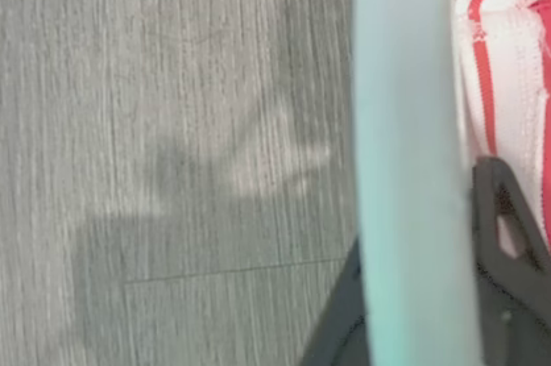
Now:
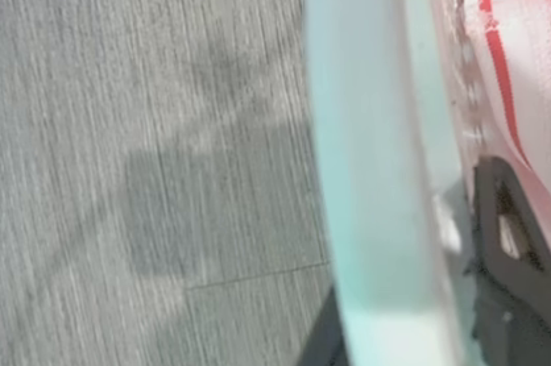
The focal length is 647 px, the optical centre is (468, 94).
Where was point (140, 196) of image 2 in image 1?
[85, 174]
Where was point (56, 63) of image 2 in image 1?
[11, 22]
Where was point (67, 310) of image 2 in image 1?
out of view
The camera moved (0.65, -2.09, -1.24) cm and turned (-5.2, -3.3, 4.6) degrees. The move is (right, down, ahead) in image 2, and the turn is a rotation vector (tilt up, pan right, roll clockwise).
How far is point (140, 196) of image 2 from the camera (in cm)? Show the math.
In image 1: (85, 174)
Lens distortion: small
Corrected for the turn = (85, 174) rotated by (5.2, 3.3, -4.6) degrees = (142, 141)
Disparity in y = 141 - 196 = -55 px
Pixels from centre = 141 - 94 = 47 px
Depth = (focal length * move down - pixels from centre * move ahead) / disparity = (647 * (-2.09) - 47 * (-1.24)) / (-55) = (-1352.23 - (-58.28)) / (-55) = -1293.95 / (-55) = 23.5 cm
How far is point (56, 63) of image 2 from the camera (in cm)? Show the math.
In image 1: (11, 22)
Lens distortion: too large to triangulate
Depth by eye ≈ 23.4 cm
